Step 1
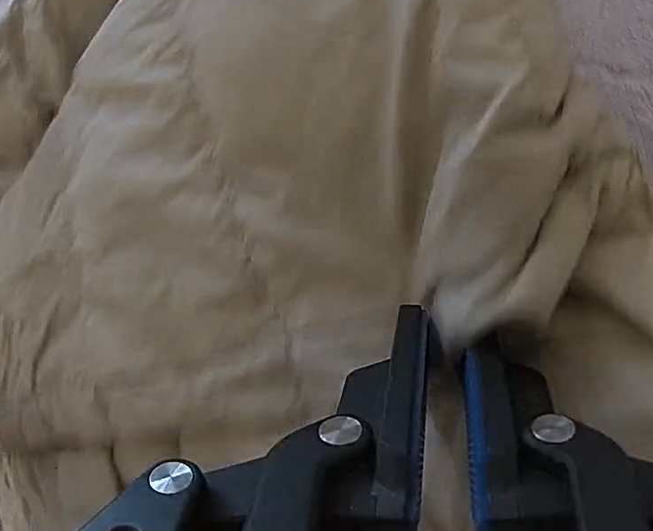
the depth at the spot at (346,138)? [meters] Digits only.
0.129
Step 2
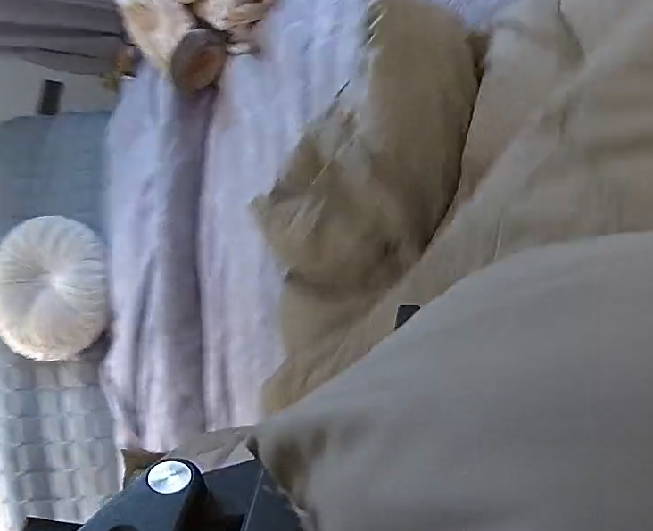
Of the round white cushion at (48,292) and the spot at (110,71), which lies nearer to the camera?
round white cushion at (48,292)
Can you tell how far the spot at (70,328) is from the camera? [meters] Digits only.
1.269
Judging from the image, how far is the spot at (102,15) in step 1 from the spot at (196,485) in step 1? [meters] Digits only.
0.261
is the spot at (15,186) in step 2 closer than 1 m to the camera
No.
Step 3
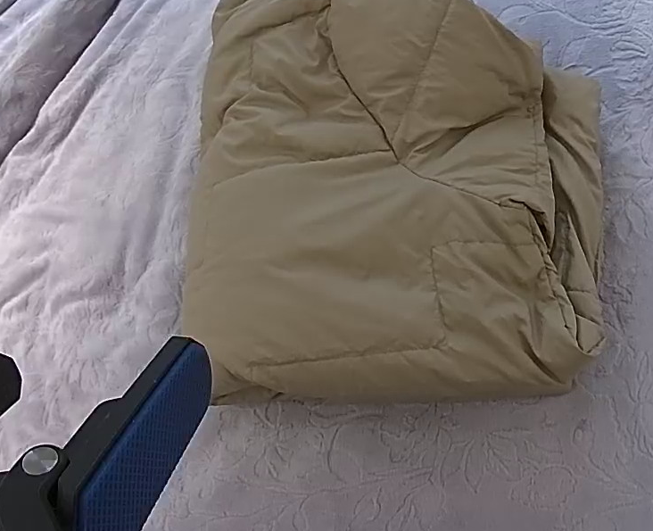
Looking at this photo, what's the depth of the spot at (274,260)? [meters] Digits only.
0.342
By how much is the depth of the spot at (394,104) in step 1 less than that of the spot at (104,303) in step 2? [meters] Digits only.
1.192
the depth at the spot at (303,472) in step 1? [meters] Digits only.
0.075
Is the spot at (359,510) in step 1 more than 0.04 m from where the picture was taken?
Yes.
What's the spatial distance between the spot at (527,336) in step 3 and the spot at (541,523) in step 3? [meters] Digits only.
0.112
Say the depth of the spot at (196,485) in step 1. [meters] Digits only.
0.075
